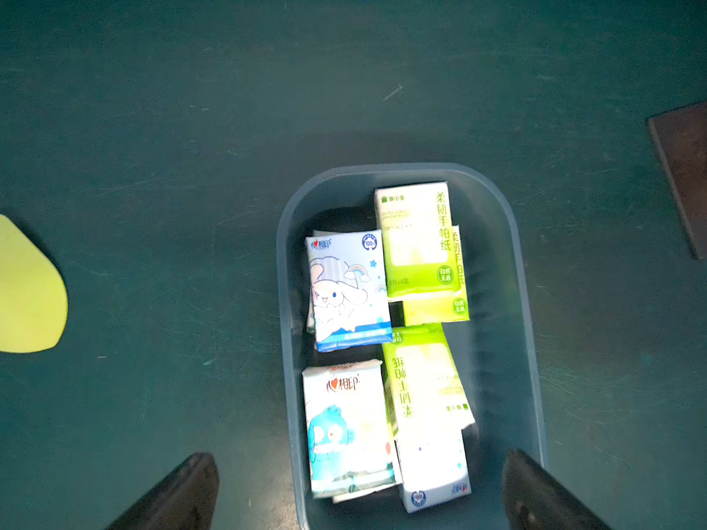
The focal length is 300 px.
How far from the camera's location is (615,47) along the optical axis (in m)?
0.315

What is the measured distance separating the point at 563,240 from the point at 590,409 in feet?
0.485

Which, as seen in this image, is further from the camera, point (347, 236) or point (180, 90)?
point (180, 90)

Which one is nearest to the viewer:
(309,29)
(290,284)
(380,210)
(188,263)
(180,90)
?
(290,284)

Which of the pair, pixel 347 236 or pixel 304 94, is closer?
pixel 347 236

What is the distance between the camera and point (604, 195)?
0.290 m

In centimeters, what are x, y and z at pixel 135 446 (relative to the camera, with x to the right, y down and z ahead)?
(-16.4, 12.8, 21.9)

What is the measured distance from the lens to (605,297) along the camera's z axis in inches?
10.86

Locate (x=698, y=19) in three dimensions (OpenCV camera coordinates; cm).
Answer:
(37.4, -24.8, 33.1)

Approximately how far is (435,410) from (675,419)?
26.5cm

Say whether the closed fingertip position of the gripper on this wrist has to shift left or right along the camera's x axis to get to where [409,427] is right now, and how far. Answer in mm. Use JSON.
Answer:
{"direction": "right", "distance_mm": 35}

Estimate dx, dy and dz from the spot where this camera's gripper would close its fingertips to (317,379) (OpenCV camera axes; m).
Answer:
(-0.025, 0.014, 0.099)

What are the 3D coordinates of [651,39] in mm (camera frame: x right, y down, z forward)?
(314, -222, 321)

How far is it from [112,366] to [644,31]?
0.584 m

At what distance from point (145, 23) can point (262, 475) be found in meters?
0.362

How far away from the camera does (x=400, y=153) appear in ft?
0.902

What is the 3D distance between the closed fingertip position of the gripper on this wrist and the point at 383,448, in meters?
0.111

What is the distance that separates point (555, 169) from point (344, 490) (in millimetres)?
317

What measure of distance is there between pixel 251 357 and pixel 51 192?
19.6 centimetres

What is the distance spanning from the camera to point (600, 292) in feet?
0.905

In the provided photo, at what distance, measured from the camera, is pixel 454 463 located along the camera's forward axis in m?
0.216

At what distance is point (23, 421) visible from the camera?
21.5 centimetres

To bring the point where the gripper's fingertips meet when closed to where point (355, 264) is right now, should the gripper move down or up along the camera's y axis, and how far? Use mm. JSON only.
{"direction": "up", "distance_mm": 56}

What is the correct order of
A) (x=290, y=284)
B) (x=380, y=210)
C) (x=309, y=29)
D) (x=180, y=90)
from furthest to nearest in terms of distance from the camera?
1. (x=309, y=29)
2. (x=180, y=90)
3. (x=380, y=210)
4. (x=290, y=284)

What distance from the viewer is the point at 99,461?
21.5cm

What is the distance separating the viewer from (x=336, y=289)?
0.669ft

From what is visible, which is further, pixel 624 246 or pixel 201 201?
pixel 624 246
